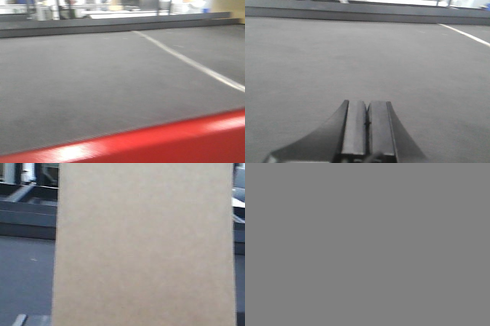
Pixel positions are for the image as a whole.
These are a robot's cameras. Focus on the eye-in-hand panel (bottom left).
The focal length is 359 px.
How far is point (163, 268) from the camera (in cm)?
9.4
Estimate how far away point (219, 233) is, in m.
0.10
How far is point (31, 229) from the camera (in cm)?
101.8
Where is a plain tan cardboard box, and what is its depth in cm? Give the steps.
Pixel: (144, 251)
Endpoints: (55, 251), (233, 251)
Span in the image = 233 - 55 = 178 px
Physical span: about 4.7 cm
Distance from the camera = focal length * physical span / span in the image = 359 * 4.7 / 178 = 9.5 cm
